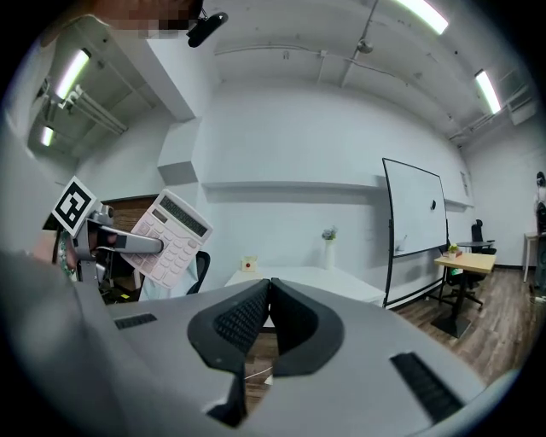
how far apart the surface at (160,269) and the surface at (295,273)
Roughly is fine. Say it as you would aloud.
eighty-six centimetres

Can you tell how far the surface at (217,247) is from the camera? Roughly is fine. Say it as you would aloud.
one hundred eighteen centimetres

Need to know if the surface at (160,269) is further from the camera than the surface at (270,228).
nope

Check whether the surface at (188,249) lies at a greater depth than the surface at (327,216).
nope

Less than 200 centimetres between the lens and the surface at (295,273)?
yep

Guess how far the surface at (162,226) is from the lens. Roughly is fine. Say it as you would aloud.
nineteen centimetres

